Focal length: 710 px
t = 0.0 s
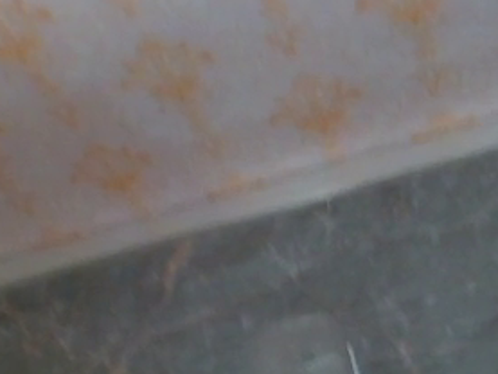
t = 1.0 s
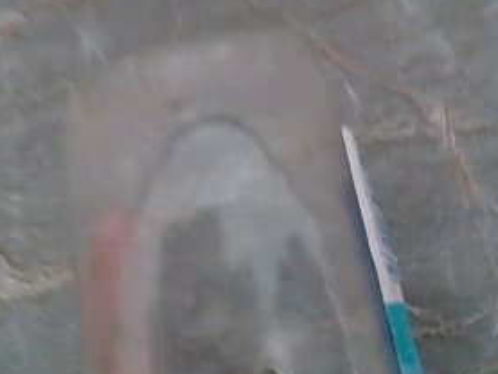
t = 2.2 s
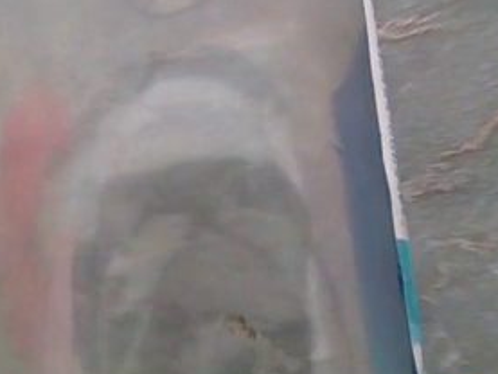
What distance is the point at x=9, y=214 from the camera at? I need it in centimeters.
About 7.2 cm

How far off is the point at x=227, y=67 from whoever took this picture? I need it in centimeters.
About 7.1 cm

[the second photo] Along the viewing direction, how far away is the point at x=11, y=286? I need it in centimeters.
About 17.1 cm

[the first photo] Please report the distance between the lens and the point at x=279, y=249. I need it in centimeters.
About 42.6 cm

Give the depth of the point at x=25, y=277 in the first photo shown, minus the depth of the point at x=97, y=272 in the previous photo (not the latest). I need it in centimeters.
37.7 cm

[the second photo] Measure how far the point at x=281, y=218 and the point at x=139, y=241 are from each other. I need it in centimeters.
About 2.3 cm

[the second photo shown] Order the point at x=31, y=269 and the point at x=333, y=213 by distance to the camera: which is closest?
The point at x=333, y=213

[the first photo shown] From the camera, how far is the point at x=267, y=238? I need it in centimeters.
About 43.4 cm

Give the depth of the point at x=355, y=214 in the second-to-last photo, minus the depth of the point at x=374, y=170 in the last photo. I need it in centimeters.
3.3 cm

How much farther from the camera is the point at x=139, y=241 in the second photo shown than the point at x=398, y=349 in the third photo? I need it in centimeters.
3.7 cm

